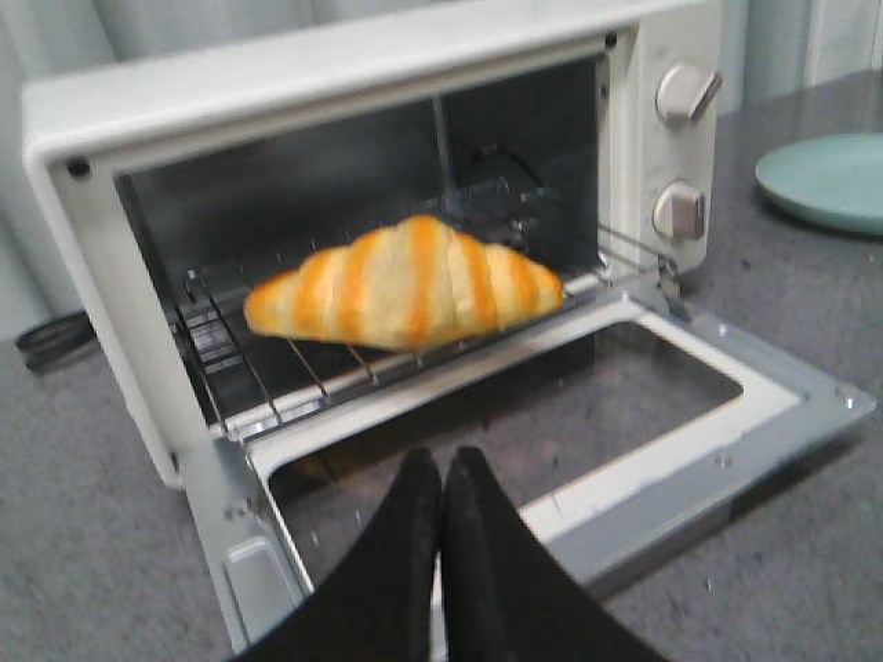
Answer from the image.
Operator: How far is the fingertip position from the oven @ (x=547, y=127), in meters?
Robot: 0.349 m.
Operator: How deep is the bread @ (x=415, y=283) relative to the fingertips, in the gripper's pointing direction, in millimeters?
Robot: 198 mm.
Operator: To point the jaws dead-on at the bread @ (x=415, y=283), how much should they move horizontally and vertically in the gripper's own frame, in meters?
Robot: Left: 0.009 m, down: 0.029 m.
